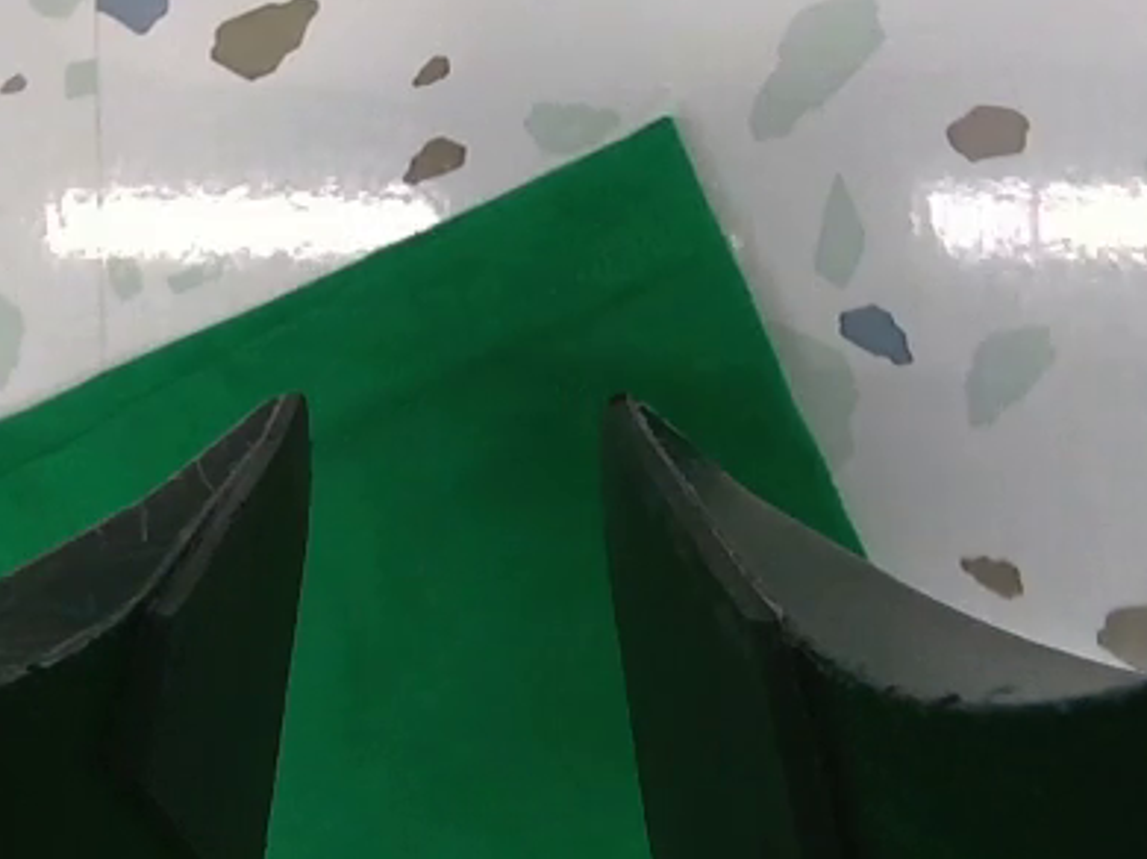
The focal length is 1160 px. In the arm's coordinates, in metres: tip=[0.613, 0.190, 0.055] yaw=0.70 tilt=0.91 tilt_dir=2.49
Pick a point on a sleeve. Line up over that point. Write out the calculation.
Sleeve: pixel (469, 301)
Spot straight below the gripper: (508, 405)
Offset right in the picture ≈ -0.005 m
Offset up in the picture ≈ 0.016 m
Picture right, in the arm's axes = (cos(yaw), sin(yaw)) = (cos(0.70), sin(0.70)) = (0.765, 0.644)
Picture up, in the arm's axes = (-sin(yaw), cos(yaw)) = (-0.644, 0.765)
Move = offset right * picture right + offset up * picture up = -0.005 * (0.765, 0.644) + 0.016 * (-0.644, 0.765) = (-0.014, 0.009) m
Goal = tip + move = (0.613, 0.190) + (-0.014, 0.009) = (0.599, 0.199) m
Length of the move = sqrt((-0.014)^2 + 0.009^2) = 0.017 m
Lined up before moving (within 0.02 m)? 0.017 < 0.02, so yes
